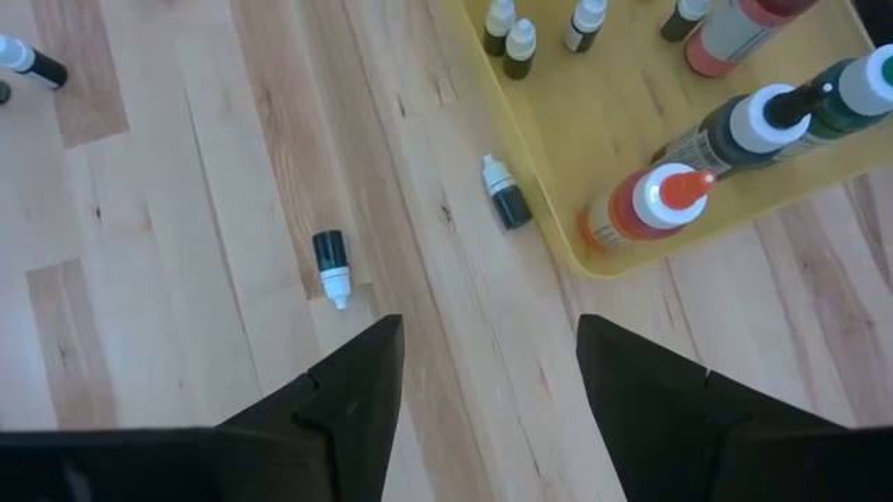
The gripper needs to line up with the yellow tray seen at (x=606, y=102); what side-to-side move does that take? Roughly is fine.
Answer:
right 0.09 metres
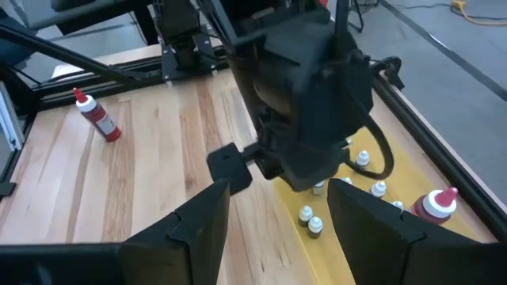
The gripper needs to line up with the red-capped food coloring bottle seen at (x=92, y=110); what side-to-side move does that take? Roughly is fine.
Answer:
left 0.29 metres
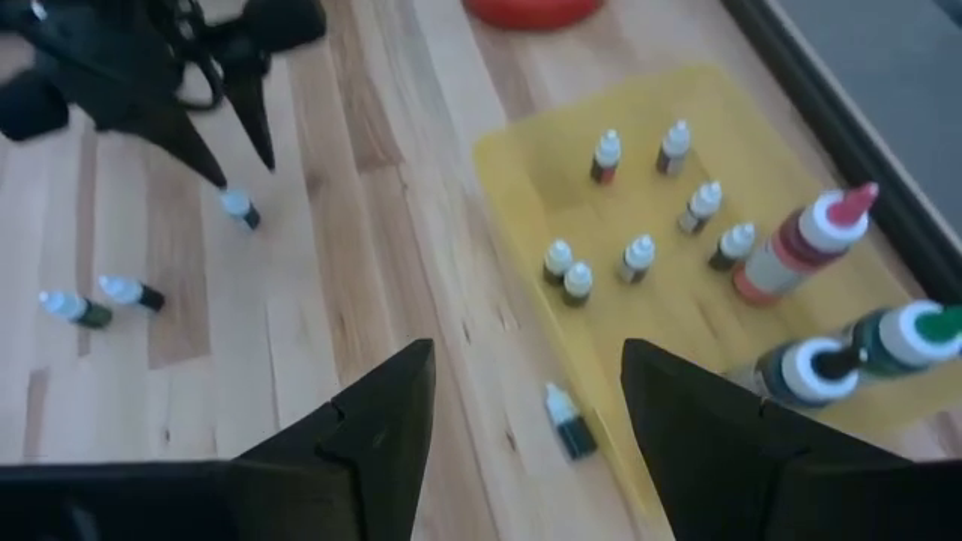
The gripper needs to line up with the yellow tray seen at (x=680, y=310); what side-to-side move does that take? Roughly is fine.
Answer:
right 0.13 metres
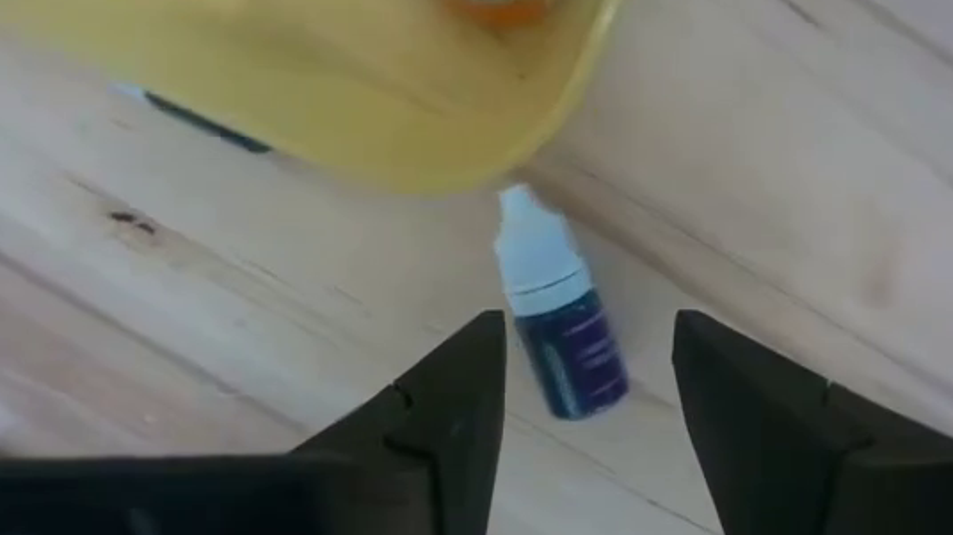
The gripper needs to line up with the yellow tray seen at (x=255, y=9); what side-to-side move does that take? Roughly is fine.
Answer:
left 0.07 metres
